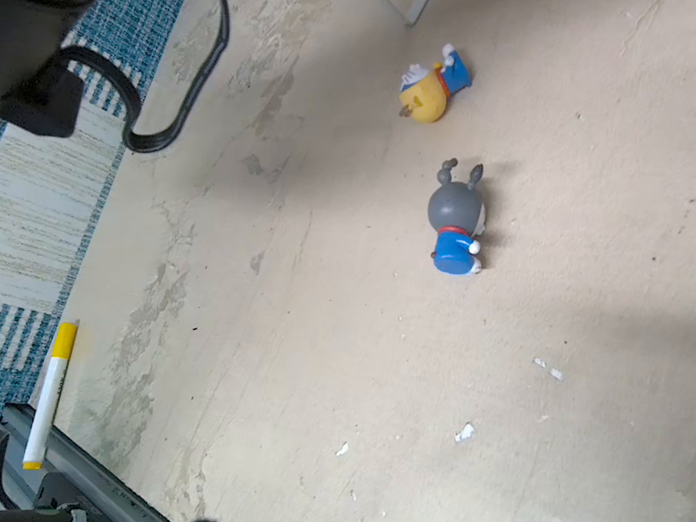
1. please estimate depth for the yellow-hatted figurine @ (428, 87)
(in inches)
11.2 in
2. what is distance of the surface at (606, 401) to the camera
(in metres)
0.181 m
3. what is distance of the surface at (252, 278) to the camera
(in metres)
0.402 m
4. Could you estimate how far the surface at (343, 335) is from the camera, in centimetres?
30.8 cm
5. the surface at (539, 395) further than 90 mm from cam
Yes
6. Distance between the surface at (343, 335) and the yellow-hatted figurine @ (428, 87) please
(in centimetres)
14.3 cm
